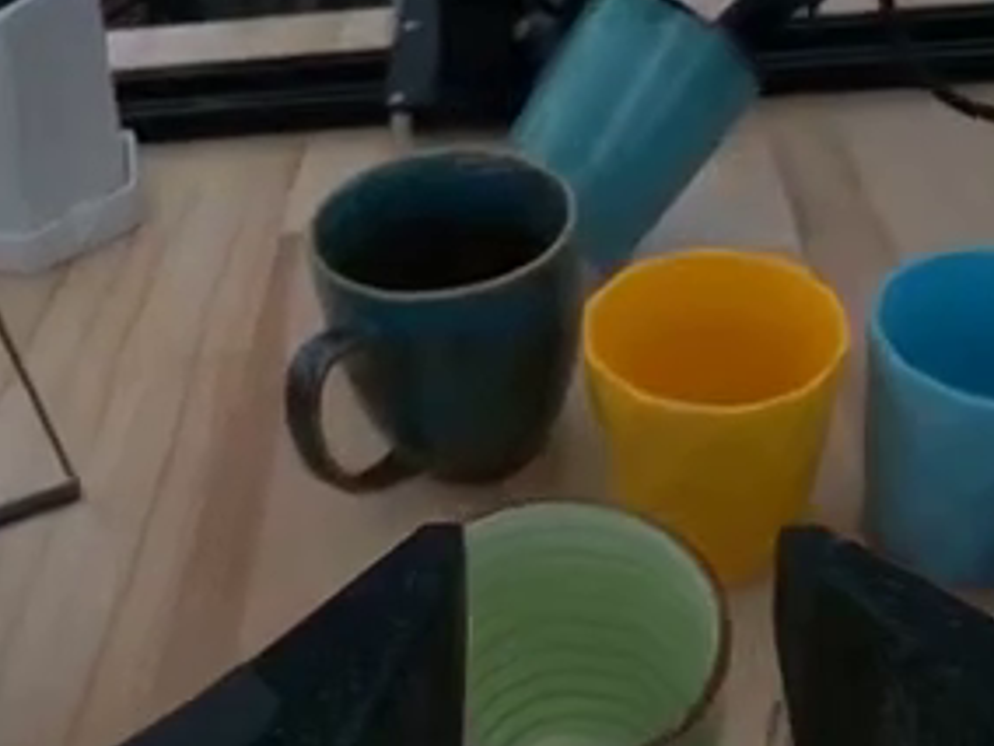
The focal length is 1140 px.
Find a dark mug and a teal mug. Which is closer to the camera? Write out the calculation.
Dark mug: pixel (453, 376), depth ≈ 40.2 cm
Teal mug: pixel (649, 85), depth ≈ 48.1 cm
Comparison: 40.2 < 48.1
Answer: dark mug
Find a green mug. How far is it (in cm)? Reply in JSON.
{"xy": [593, 604], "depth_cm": 32.0}
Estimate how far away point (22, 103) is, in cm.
56.2
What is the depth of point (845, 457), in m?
0.466
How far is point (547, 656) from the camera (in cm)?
32.7
